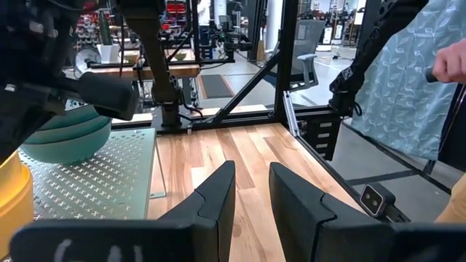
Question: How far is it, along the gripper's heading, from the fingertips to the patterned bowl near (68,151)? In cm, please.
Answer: 17.4

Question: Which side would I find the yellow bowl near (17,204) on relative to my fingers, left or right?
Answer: left

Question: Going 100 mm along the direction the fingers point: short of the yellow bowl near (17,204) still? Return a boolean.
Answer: False

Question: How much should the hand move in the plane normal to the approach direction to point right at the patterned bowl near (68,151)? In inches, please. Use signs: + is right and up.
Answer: [-8.7, -2.7]

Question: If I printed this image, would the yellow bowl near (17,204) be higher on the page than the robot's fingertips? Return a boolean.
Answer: False

